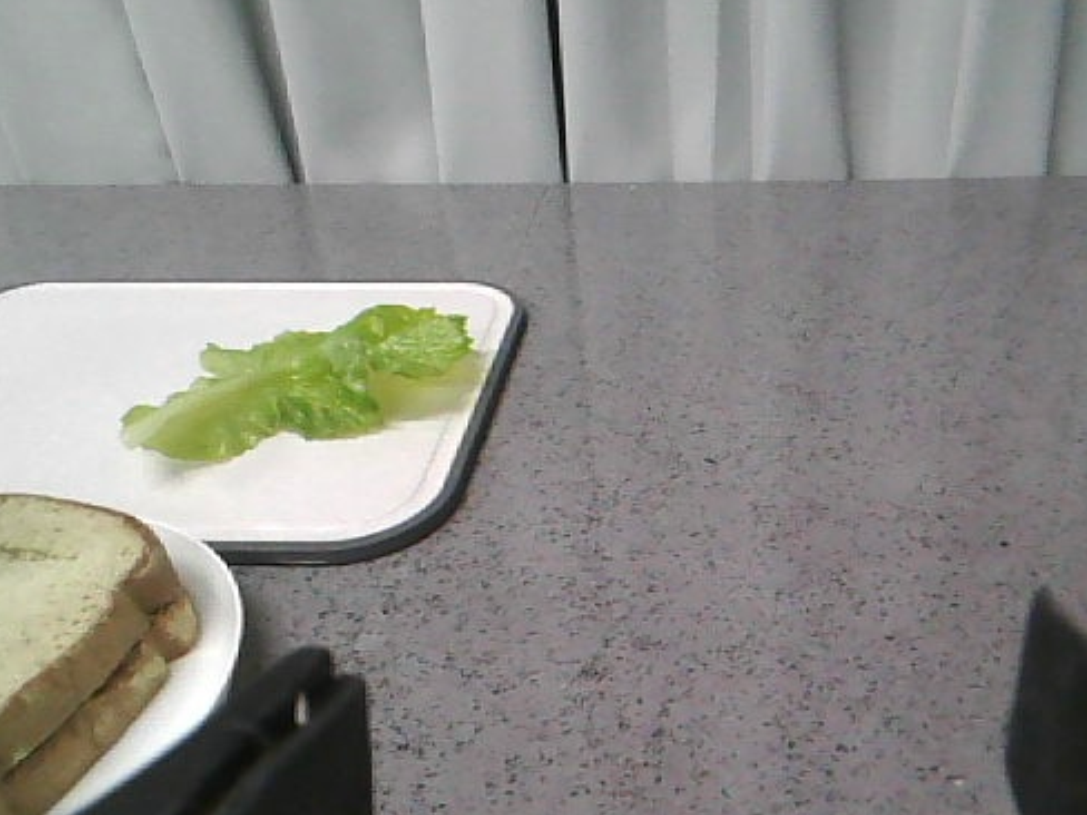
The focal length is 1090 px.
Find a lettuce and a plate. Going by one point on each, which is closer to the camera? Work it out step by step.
Lettuce: at (319, 386), depth ≈ 50.3 cm
Plate: at (194, 686), depth ≈ 35.8 cm
Depths: 35.8 < 50.3
Closer to the camera: plate
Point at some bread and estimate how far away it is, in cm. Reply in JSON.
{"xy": [72, 600], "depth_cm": 34.8}
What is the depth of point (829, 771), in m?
0.334
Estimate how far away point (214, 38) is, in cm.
74.2
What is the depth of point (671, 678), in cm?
36.8
